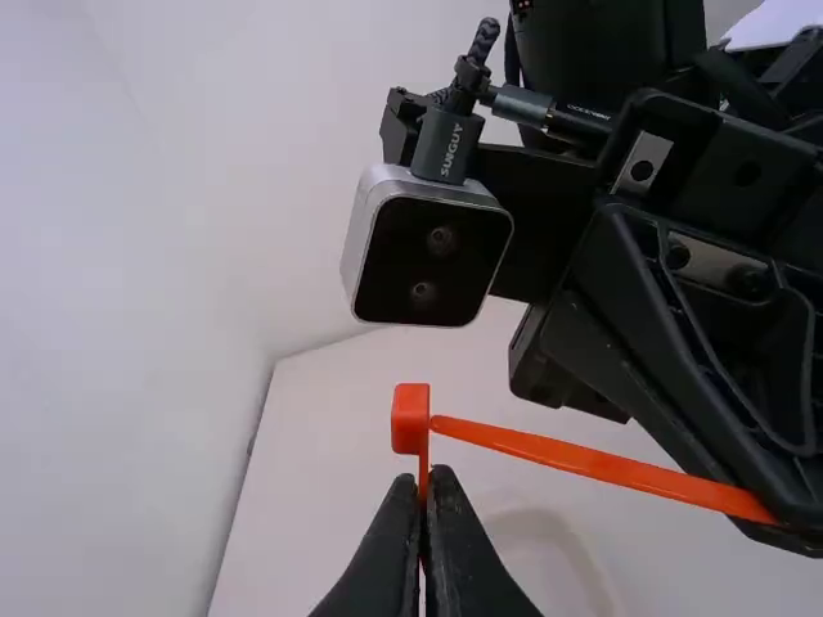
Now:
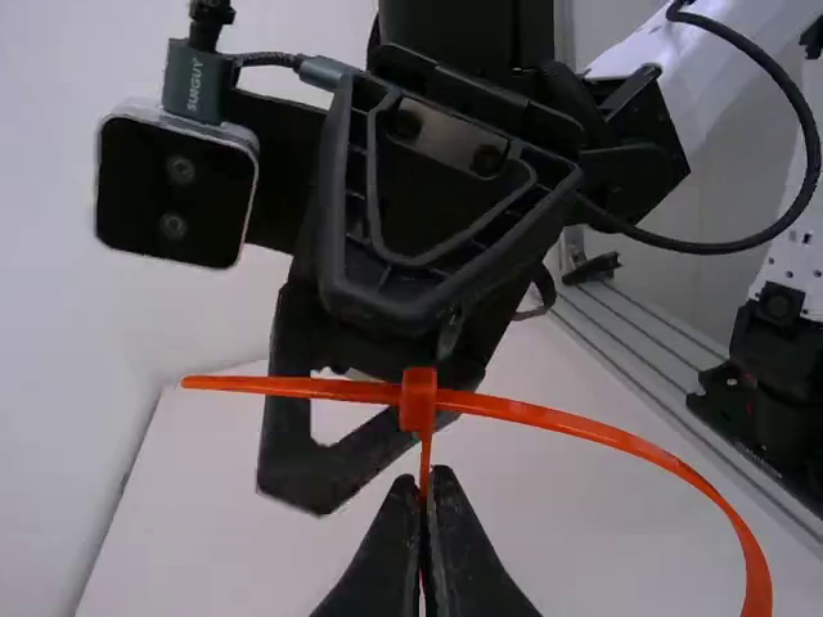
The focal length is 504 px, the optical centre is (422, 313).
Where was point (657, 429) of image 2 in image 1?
hidden
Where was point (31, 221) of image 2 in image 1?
[163, 218]
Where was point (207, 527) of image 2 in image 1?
[326, 487]
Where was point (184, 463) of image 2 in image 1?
[300, 430]
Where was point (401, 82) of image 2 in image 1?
moved
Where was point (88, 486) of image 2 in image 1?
[223, 449]
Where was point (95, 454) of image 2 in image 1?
[227, 422]
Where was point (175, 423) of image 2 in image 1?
[289, 395]
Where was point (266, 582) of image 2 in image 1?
hidden
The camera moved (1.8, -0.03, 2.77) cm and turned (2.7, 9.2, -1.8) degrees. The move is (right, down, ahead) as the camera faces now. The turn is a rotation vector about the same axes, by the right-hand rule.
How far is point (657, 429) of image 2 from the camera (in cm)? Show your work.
Same point in image 1: hidden, so can't triangulate
Depth ≈ 57.5 cm
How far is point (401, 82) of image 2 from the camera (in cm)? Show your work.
Same point in image 1: it moved, so can't triangulate
Depth ≈ 14.5 cm
